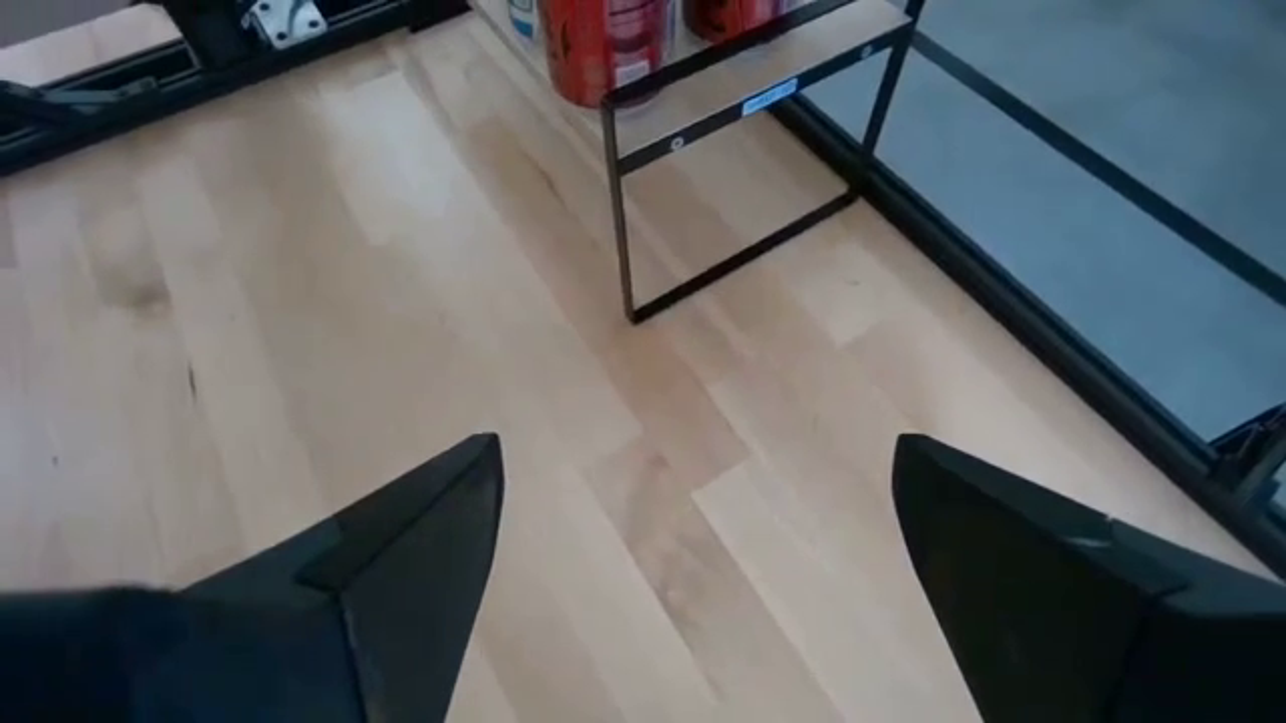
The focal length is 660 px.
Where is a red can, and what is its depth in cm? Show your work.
Pixel: (605, 33)
Edges: (547, 53), (664, 53)
Size in pixels = 664 - 547 = 117 px
True size ≈ 5.6 cm
Distance from the camera = focal length × true size / size in pixels = 660 × 5.6 / 117 = 31.6 cm
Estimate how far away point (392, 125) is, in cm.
55.6
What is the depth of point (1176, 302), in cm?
139.2
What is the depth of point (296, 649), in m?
0.051
